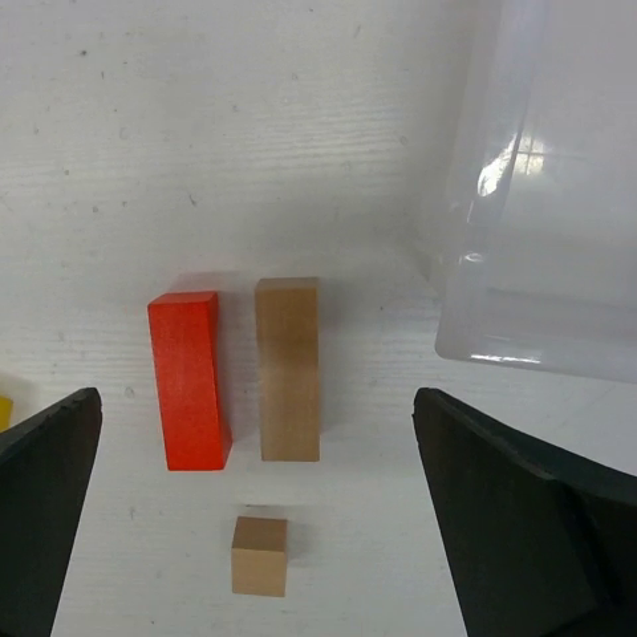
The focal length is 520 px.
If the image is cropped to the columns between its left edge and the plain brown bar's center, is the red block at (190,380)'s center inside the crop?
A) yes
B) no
A
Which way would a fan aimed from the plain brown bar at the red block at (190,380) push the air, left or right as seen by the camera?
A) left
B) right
A
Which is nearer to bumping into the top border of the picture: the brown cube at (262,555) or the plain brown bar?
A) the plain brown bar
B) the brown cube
A
